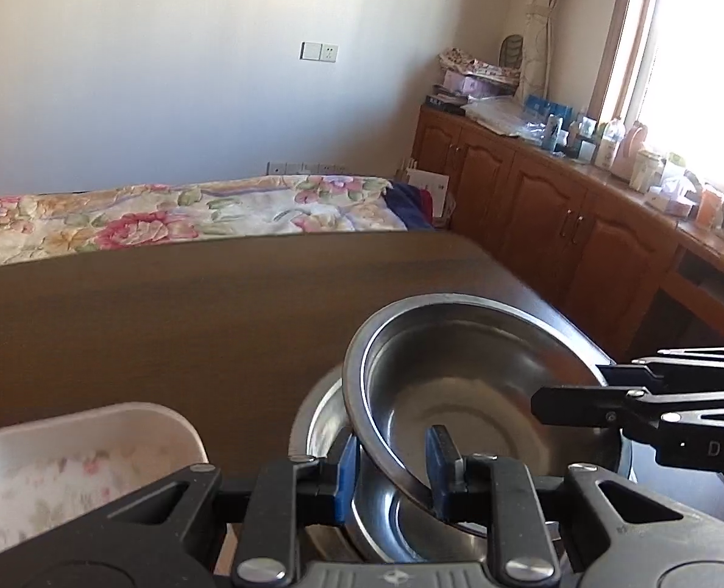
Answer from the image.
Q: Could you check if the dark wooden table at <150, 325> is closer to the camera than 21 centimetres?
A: no
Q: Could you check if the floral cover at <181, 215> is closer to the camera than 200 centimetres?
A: yes
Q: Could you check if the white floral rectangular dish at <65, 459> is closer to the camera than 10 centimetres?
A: no
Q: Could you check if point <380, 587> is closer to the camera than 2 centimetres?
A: no
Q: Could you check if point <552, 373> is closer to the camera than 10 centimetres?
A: no
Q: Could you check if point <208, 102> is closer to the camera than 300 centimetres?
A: yes
